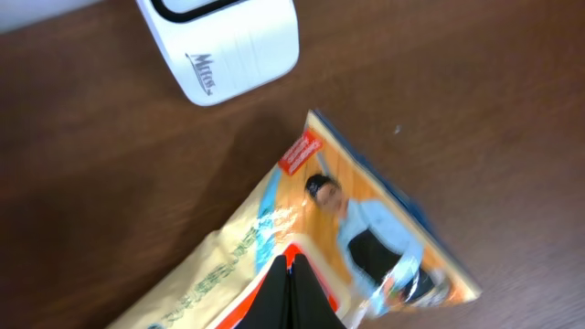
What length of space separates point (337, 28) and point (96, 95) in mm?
207

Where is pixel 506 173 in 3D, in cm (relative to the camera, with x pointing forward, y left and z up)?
(22.1, -16.1, -0.6)

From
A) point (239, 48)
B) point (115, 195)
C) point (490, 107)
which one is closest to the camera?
point (239, 48)

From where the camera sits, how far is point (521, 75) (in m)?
0.245

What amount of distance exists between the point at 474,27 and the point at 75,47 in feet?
1.130

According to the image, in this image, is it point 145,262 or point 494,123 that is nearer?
point 145,262

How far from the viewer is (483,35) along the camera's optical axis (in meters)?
0.256

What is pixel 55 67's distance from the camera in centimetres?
24.3

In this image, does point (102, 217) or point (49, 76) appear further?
point (49, 76)

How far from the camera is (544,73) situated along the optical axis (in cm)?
24.5

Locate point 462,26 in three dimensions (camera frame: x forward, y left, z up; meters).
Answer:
(0.258, -0.149, 0.122)

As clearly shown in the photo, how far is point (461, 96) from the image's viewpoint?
9.40 inches

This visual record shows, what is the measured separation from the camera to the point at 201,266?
0.594 feet

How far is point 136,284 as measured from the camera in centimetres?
19.8

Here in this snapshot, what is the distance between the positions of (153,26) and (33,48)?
15.2cm

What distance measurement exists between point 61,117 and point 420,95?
11.23 inches

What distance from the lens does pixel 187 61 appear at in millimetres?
186

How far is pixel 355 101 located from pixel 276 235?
12.6 cm

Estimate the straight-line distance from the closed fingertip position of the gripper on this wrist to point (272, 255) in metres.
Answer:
0.081

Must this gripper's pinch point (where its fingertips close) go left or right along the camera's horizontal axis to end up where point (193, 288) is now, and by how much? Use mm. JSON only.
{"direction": "left", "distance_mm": 58}

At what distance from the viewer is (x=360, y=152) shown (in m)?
0.225

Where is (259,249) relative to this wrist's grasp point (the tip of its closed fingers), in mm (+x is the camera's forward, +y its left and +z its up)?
(80, 19, -16)

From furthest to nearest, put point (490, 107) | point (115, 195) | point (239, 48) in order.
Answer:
point (490, 107), point (115, 195), point (239, 48)

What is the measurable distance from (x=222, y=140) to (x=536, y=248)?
239 mm

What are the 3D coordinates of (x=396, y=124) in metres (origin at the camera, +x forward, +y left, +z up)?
(0.232, -0.081, 0.032)

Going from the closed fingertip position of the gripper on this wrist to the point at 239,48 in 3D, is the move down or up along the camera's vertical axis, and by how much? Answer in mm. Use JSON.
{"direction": "up", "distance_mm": 109}

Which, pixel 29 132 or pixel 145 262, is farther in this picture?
pixel 29 132
